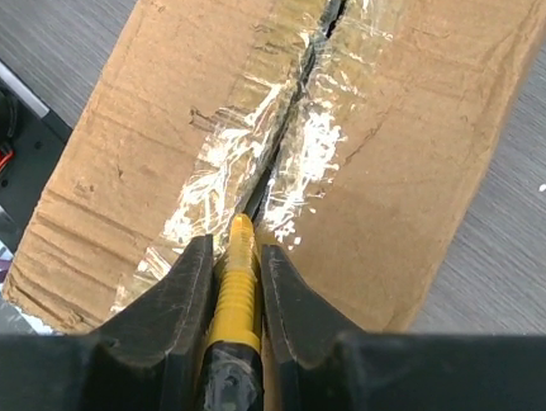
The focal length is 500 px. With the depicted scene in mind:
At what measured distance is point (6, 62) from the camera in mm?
402

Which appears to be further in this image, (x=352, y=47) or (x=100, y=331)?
(x=352, y=47)

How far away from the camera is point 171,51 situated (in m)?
0.196

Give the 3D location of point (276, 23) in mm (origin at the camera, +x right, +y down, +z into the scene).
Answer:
(1, -70, 190)

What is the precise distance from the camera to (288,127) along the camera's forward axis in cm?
18.8

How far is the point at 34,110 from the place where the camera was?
0.393 meters

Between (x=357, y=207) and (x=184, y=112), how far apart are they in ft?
0.251

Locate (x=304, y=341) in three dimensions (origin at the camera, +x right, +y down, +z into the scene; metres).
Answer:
(0.005, 0.021, 0.076)

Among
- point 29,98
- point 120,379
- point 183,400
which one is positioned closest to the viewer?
point 120,379

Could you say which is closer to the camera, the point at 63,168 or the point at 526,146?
the point at 63,168

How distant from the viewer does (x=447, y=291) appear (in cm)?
33.6

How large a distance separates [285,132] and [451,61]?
0.065 metres

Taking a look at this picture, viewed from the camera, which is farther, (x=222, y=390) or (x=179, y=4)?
(x=179, y=4)

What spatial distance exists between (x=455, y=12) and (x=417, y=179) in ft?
0.209

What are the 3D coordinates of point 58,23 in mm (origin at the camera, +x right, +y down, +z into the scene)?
(-179, -152, 401)

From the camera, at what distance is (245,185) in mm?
185

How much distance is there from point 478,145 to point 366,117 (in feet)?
0.130

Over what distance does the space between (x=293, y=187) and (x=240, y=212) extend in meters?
0.022

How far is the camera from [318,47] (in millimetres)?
187

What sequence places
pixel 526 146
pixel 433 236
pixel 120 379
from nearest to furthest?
pixel 120 379 → pixel 433 236 → pixel 526 146

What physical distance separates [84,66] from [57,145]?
69 mm

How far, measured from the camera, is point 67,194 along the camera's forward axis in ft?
0.637

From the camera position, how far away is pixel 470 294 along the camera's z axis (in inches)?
13.15
